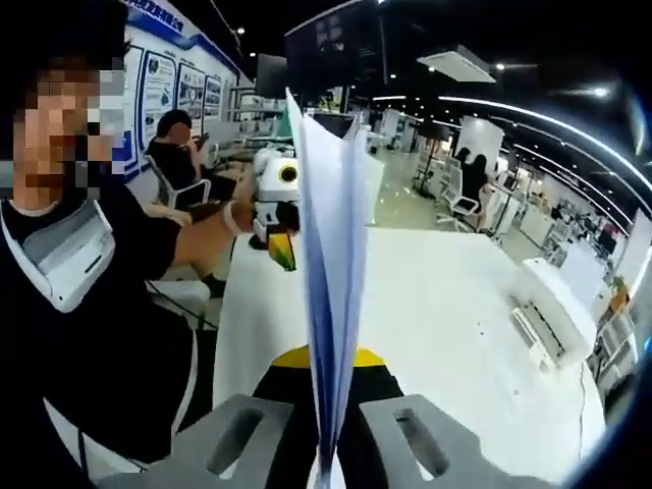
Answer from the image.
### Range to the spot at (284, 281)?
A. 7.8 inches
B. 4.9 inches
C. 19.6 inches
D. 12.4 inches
C. 19.6 inches

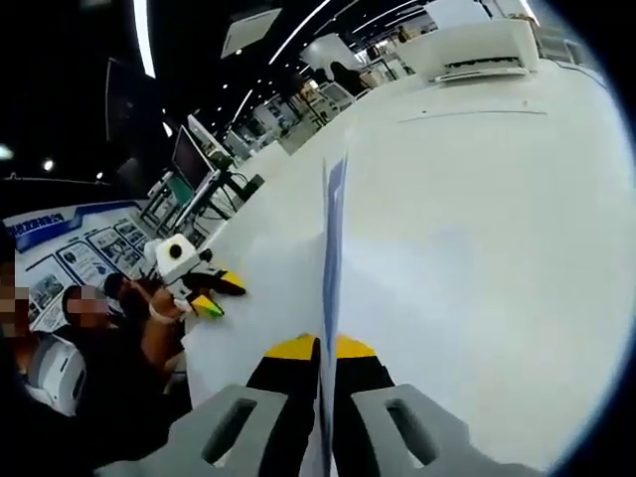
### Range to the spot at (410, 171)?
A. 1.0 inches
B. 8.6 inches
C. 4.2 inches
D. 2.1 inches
B. 8.6 inches

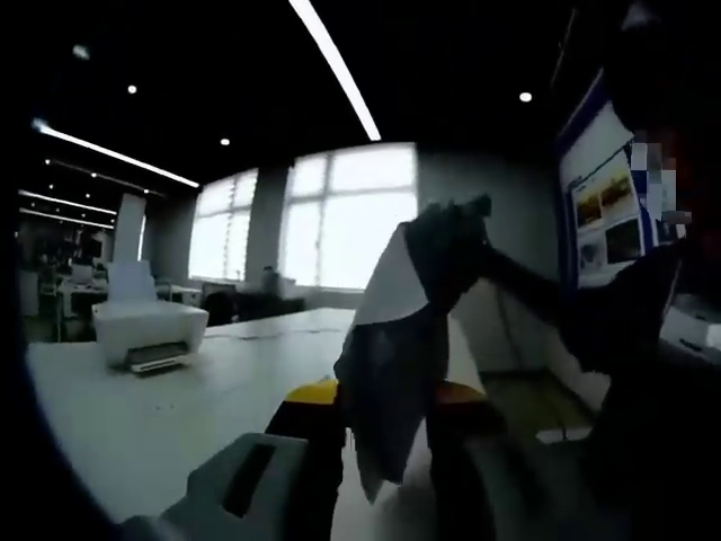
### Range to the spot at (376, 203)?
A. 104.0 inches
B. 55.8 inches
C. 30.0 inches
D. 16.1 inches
A. 104.0 inches

